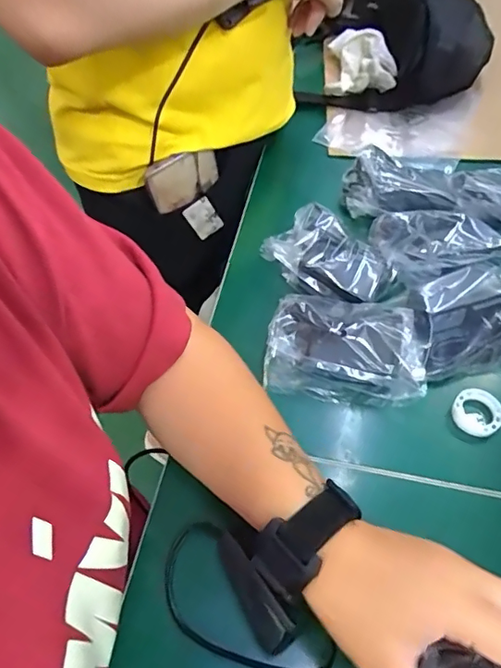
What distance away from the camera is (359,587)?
0.828 feet

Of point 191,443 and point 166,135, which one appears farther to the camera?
point 166,135

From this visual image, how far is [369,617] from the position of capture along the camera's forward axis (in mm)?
246

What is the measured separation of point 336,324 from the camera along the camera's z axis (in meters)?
0.390

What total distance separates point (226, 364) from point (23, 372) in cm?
13.8

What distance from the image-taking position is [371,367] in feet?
1.263

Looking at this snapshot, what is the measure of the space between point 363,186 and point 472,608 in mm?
386

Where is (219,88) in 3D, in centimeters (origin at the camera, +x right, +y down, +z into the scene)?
(-2.8, -22.0, 46.2)

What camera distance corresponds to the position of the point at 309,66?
2.484 ft

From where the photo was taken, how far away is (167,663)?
32.0cm

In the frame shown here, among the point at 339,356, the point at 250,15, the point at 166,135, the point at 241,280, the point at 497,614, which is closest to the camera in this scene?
the point at 497,614

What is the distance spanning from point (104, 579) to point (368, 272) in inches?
12.15

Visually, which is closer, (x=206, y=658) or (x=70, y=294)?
(x=70, y=294)

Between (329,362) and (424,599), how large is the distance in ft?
0.598

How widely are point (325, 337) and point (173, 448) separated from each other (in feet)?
0.457

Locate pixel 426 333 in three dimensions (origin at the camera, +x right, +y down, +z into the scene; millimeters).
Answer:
(146, 0, 427)

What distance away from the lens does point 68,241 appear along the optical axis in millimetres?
276

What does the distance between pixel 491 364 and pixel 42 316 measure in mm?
343

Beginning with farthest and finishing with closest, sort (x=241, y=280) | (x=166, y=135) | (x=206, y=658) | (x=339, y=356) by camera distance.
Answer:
(x=241, y=280), (x=166, y=135), (x=339, y=356), (x=206, y=658)

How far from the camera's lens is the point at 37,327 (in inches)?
9.97

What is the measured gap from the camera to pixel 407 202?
0.481 metres

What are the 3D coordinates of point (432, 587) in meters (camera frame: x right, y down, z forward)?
(0.087, 0.121, 0.245)

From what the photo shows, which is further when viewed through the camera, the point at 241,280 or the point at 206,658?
the point at 241,280
